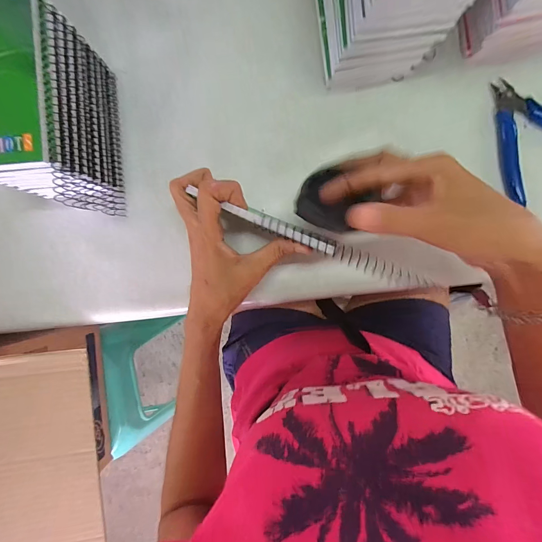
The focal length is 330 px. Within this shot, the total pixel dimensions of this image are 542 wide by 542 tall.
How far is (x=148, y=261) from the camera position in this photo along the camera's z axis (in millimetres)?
347

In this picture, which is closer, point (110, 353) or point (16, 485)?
point (16, 485)

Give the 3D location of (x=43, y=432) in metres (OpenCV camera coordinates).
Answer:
(-0.243, 0.173, 0.325)

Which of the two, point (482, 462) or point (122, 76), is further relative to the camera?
point (122, 76)

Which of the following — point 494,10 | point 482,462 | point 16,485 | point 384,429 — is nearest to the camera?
point 482,462

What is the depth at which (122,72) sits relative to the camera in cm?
34.8

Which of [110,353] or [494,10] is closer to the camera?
[494,10]

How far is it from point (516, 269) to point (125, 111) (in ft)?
1.261

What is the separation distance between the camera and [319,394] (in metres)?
0.271

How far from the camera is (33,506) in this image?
1.057ft

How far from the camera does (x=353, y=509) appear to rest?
0.581 ft

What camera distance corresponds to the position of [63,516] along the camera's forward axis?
1.067ft

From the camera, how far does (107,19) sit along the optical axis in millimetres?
349

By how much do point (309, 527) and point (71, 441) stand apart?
0.284 m

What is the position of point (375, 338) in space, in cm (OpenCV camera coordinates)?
(14.6, 9.7, 46.5)

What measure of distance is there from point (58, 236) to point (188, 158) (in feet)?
0.545

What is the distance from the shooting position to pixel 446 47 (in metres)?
0.343

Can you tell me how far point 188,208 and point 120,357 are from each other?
0.469 meters

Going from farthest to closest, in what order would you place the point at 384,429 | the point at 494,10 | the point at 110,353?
the point at 110,353, the point at 494,10, the point at 384,429

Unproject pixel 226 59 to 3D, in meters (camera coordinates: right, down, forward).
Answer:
(-0.048, -0.220, 0.350)

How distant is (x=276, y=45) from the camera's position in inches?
13.66

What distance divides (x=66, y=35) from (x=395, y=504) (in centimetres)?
41.3

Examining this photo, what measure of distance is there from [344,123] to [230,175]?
0.420 feet
